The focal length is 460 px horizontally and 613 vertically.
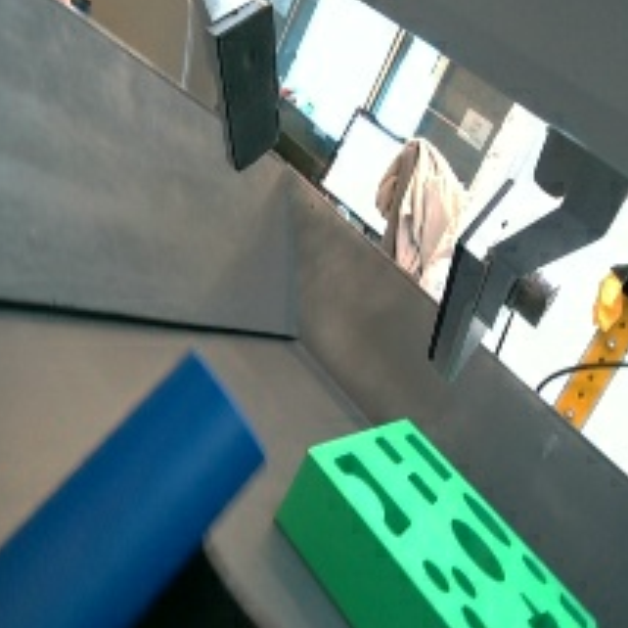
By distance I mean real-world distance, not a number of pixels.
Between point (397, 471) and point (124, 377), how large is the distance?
0.231 meters

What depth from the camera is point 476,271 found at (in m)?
0.111

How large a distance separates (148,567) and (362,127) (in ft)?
9.399

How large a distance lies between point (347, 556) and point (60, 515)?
197 millimetres

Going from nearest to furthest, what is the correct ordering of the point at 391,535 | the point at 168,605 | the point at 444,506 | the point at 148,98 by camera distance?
the point at 168,605 < the point at 391,535 < the point at 444,506 < the point at 148,98

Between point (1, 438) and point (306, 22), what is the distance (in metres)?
5.424

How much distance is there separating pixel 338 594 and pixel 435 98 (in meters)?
4.765

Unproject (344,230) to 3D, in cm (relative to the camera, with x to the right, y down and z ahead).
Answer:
(4.5, -9.1, 66.8)

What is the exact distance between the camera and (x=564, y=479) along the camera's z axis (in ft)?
1.675

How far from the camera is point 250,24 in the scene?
0.141 m

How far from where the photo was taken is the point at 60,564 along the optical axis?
14.9 cm

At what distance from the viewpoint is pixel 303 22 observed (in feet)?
16.658

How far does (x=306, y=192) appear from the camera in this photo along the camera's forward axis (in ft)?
2.300

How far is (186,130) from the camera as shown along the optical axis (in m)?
0.514

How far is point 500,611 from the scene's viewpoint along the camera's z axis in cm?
32.1

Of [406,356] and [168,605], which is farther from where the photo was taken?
[406,356]

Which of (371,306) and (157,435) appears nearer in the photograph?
(157,435)

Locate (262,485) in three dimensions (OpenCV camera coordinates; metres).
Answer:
(-0.040, 0.101, 0.357)

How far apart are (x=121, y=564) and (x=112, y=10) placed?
1889 mm

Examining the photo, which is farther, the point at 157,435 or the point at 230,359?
the point at 230,359

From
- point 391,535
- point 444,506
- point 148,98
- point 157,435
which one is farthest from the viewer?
point 148,98

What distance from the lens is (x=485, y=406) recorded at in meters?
0.556

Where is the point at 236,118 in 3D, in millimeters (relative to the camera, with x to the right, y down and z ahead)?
(-26, -49, 155)
